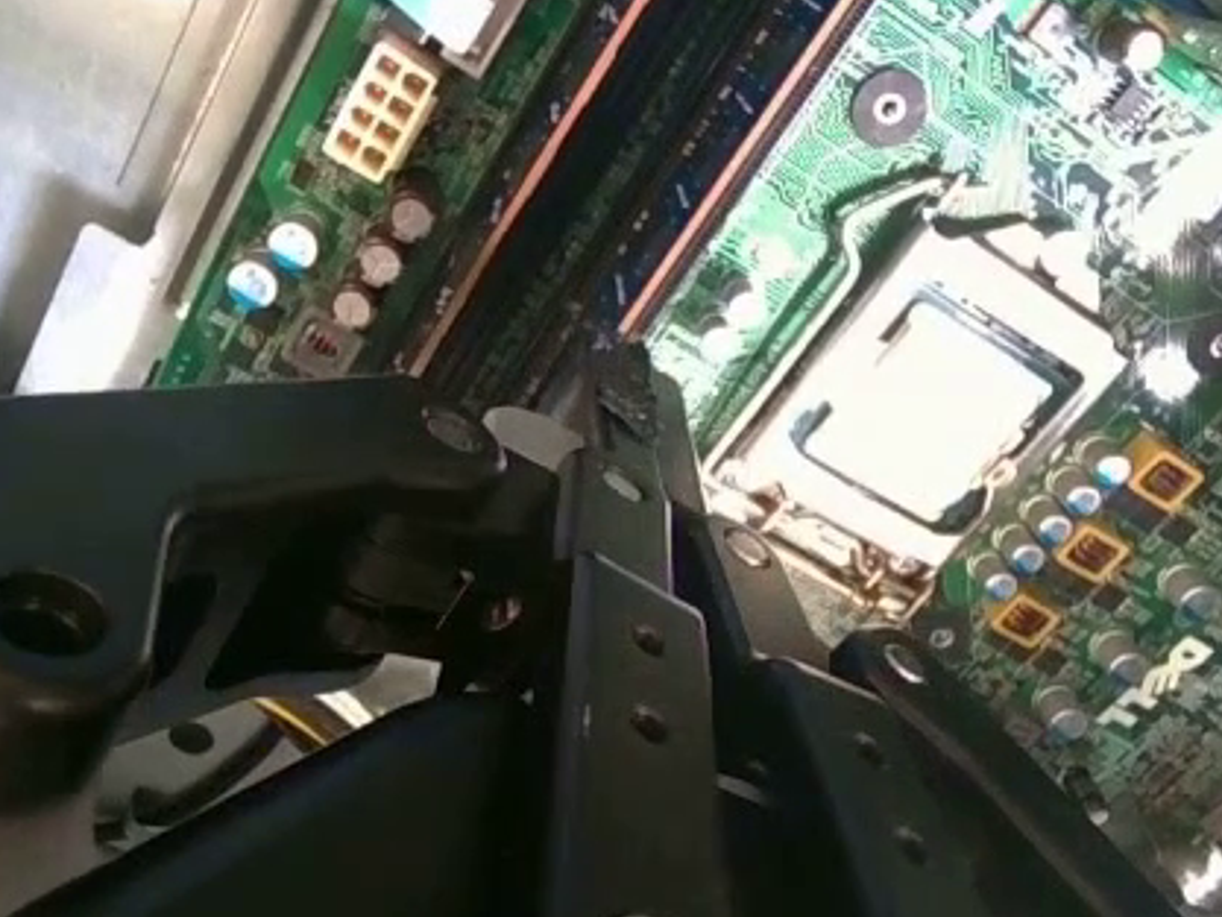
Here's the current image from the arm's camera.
Q: Moving the silver CPU socket horizontally to reach the white connector: right or left?
A: Left.
Q: Please say whether the white connector is too wide for gripper fingers that open to 0.03 meters.
A: No.
Q: Vertical direction only, in the image: which way is the white connector from the silver CPU socket, up or down?
A: Up.
